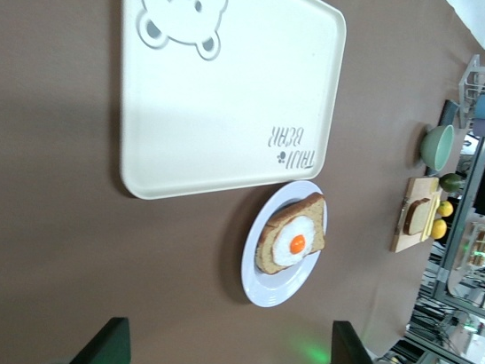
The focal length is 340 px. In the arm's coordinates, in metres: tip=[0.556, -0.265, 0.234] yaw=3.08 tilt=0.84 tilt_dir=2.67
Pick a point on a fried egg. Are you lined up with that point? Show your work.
Fried egg: at (292, 246)
Going straight down, the gripper lands at: (55, 212)
Offset right in the picture ≈ 0.314 m
Offset up in the picture ≈ -0.147 m
Picture right, in the arm's axes = (cos(yaw), sin(yaw)) = (cos(3.08), sin(3.08)) = (-0.998, 0.062)
Picture up, in the arm's axes = (-sin(yaw), cos(yaw)) = (-0.062, -0.998)
Move = offset right * picture right + offset up * picture up = 0.314 * (-0.998, 0.062) + (-0.147) * (-0.062, -0.998) = (-0.304, 0.166) m
Target = tip + move = (0.556, -0.265) + (-0.304, 0.166) = (0.252, -0.099) m
Distance to move = sqrt((-0.304)^2 + 0.166^2) = 0.346 m
Lined up (within 0.02 m)? 0.346 >= 0.02, so no
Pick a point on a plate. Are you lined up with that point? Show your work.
Plate: at (264, 289)
Going straight down, the gripper lands at: (55, 212)
Offset right in the picture ≈ 0.266 m
Offset up in the picture ≈ -0.215 m
Picture right, in the arm's axes = (cos(yaw), sin(yaw)) = (cos(3.08), sin(3.08)) = (-0.998, 0.062)
Picture up, in the arm's axes = (-sin(yaw), cos(yaw)) = (-0.062, -0.998)
Move = offset right * picture right + offset up * picture up = 0.266 * (-0.998, 0.062) + (-0.215) * (-0.062, -0.998) = (-0.252, 0.231) m
Target = tip + move = (0.556, -0.265) + (-0.252, 0.231) = (0.304, -0.034) m
Distance to move = sqrt((-0.252)^2 + 0.231^2) = 0.342 m
Lined up (within 0.02 m)? 0.342 >= 0.02, so no
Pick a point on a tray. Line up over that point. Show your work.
Tray: at (230, 75)
Going straight down, the gripper lands at: (55, 212)
Offset right in the picture ≈ 0.222 m
Offset up in the picture ≈ 0.115 m
Picture right, in the arm's axes = (cos(yaw), sin(yaw)) = (cos(3.08), sin(3.08)) = (-0.998, 0.062)
Picture up, in the arm's axes = (-sin(yaw), cos(yaw)) = (-0.062, -0.998)
Move = offset right * picture right + offset up * picture up = 0.222 * (-0.998, 0.062) + 0.115 * (-0.062, -0.998) = (-0.229, -0.101) m
Target = tip + move = (0.556, -0.265) + (-0.229, -0.101) = (0.327, -0.366) m
Distance to move = sqrt((-0.229)^2 + (-0.101)^2) = 0.250 m
Lined up before moving (within 0.02 m)? 0.250 >= 0.02, so no
